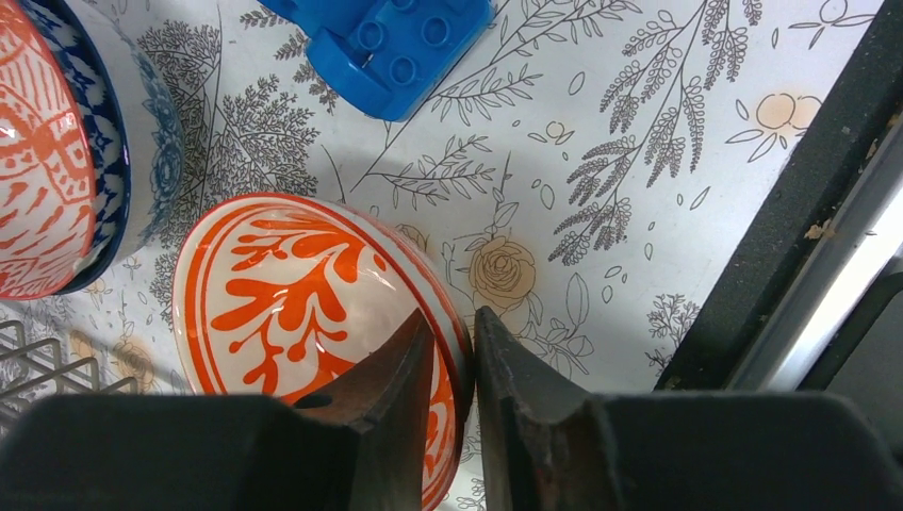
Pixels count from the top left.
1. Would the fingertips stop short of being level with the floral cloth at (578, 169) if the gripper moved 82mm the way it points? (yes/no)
No.
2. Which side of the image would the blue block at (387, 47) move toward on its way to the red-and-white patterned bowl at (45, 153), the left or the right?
left
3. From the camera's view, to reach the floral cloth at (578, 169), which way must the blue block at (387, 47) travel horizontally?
right
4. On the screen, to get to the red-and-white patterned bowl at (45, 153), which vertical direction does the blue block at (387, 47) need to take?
down
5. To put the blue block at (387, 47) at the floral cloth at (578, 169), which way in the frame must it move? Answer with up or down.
down
